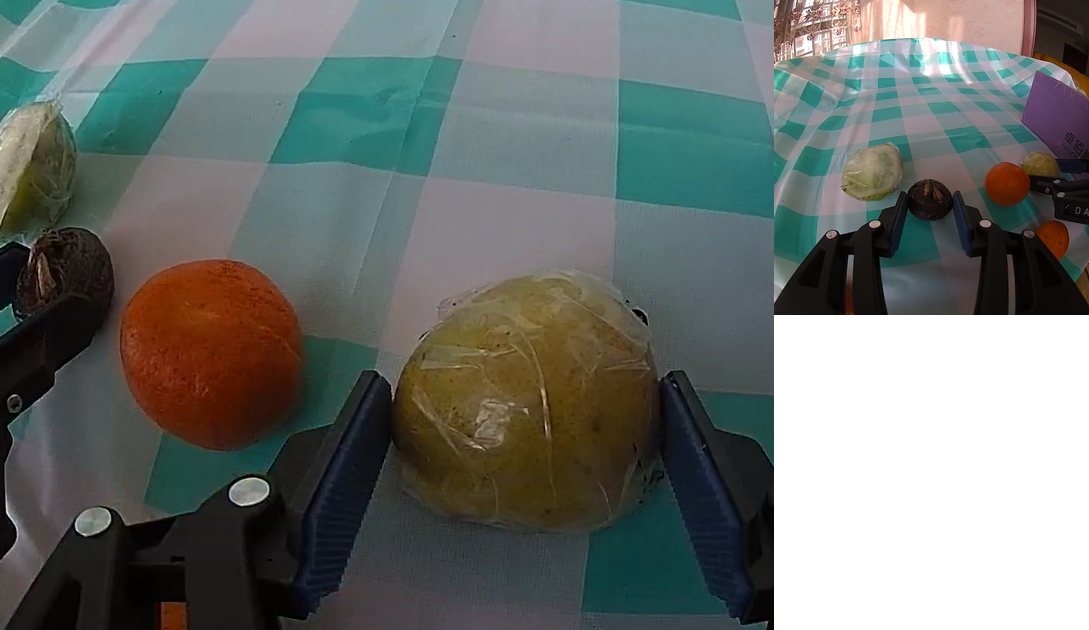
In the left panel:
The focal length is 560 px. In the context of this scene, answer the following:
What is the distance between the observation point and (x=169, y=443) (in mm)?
143

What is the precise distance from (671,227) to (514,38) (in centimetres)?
10.0

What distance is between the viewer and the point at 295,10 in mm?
225

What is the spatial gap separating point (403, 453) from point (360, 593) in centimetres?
3.7

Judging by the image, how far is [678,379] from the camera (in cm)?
10.0

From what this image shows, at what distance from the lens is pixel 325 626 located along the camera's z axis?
11.5 cm

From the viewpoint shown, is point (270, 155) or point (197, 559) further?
point (270, 155)

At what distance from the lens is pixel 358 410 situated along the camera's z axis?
0.108 m

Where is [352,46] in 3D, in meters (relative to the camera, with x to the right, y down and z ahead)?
(-0.018, -0.104, 0.203)

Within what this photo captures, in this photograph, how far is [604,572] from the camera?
0.358ft

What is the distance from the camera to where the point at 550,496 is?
97mm

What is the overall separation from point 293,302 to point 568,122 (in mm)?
103

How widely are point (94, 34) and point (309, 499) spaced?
296 mm

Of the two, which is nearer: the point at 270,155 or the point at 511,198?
the point at 511,198

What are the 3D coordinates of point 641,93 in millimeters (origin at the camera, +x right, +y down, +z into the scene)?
(86, -76, 167)

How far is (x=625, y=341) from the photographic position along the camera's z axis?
0.339ft

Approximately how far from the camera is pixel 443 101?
0.179 metres

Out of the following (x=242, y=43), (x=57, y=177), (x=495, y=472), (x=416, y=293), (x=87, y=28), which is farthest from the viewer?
(x=87, y=28)

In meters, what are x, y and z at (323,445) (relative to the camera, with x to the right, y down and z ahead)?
(-0.012, 0.023, 0.098)

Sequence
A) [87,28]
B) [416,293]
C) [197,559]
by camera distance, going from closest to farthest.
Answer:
[197,559]
[416,293]
[87,28]

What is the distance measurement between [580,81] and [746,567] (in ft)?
0.544

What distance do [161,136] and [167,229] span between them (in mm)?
49

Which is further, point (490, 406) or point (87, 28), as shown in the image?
point (87, 28)
